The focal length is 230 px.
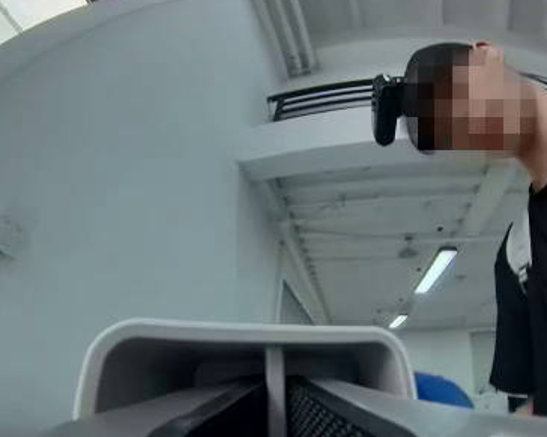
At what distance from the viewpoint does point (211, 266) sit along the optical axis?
1.11 m

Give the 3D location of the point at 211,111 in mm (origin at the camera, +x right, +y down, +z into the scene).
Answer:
(-353, -626, 1271)

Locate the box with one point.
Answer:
(245, 350)

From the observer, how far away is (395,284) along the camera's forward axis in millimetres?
3120

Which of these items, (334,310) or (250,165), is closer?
(250,165)

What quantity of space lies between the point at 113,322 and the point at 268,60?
116.96 inches

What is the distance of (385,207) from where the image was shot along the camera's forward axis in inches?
79.28

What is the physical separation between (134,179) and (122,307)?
0.44 metres

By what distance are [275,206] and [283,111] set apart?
978 millimetres

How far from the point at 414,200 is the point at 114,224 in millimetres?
2143

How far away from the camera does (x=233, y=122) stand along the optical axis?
1.53 metres

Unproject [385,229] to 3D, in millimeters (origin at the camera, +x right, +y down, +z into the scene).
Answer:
(1161, 82, 2239)

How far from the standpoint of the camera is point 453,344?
3.66 m

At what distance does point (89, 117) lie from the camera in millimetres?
578

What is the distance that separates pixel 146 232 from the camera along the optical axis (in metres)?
0.76

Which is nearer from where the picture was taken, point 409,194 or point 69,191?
point 69,191

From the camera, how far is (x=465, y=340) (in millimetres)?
3627

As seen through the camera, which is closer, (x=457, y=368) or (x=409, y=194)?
(x=409, y=194)
